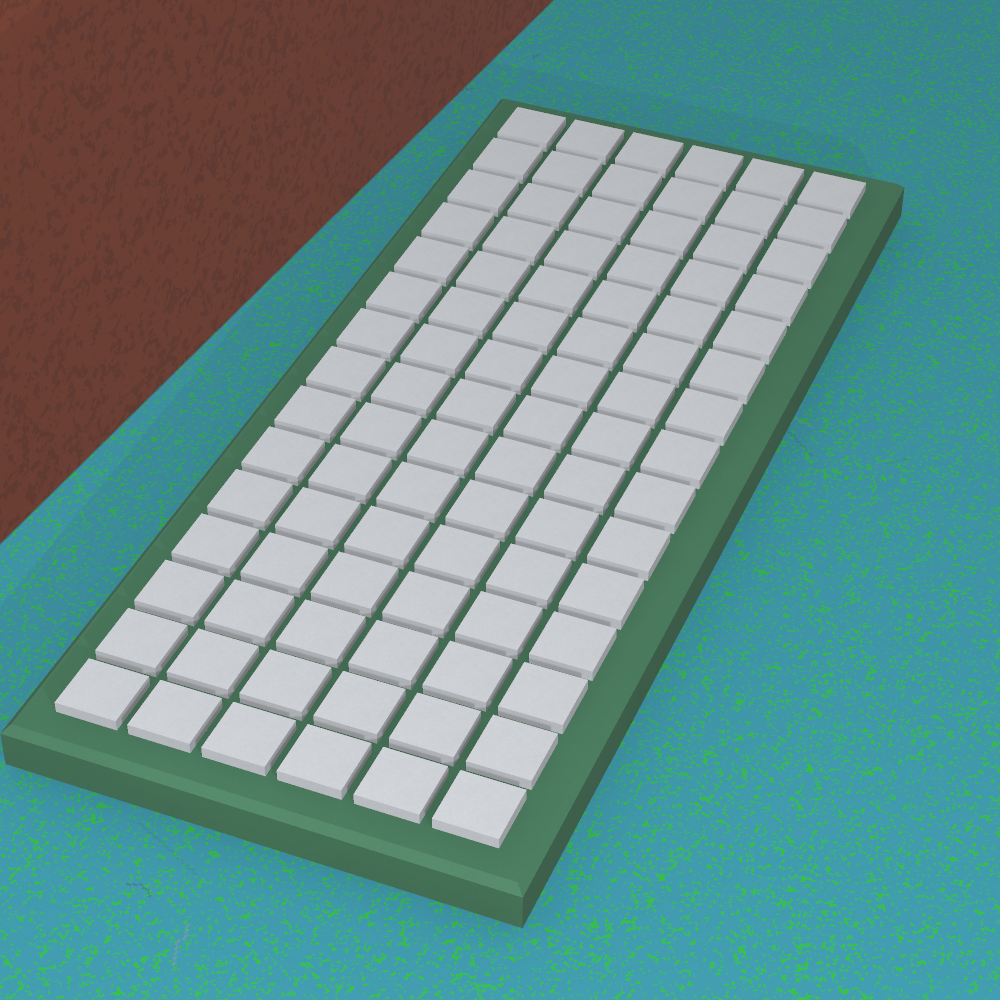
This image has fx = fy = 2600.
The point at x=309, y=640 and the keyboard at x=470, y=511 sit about 6.0 cm from each other.
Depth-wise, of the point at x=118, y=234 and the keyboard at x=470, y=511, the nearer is the keyboard at x=470, y=511.
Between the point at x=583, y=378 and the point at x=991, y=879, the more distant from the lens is the point at x=583, y=378.
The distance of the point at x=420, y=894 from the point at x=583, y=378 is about 17.4 cm.
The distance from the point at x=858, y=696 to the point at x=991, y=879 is 6.3 cm.
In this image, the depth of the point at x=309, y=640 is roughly 61.7 cm.
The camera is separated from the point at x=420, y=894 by 57.5 cm.
